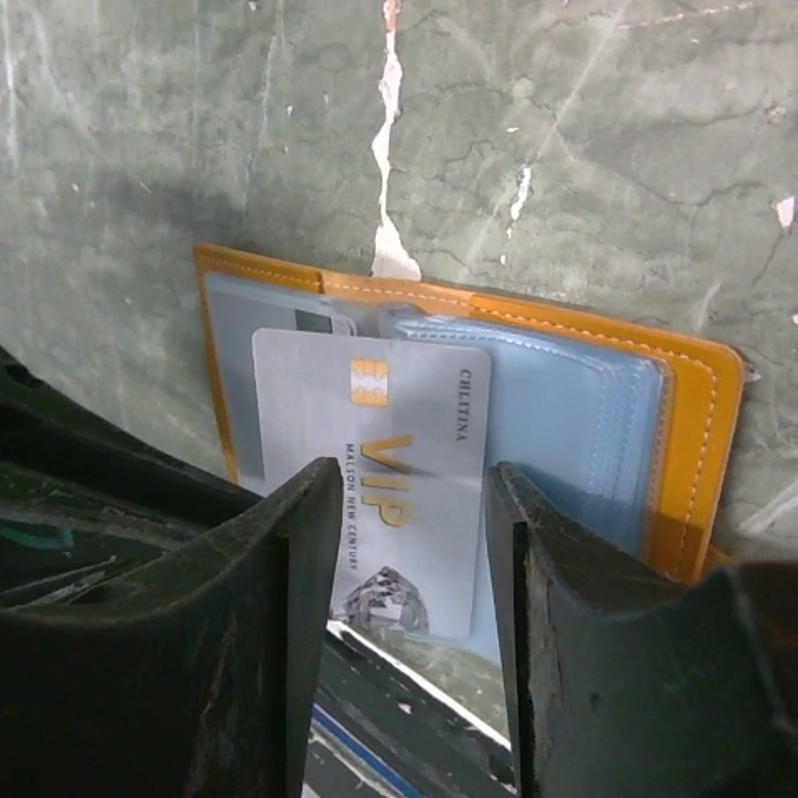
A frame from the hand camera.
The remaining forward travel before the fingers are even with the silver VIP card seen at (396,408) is 1.6cm.
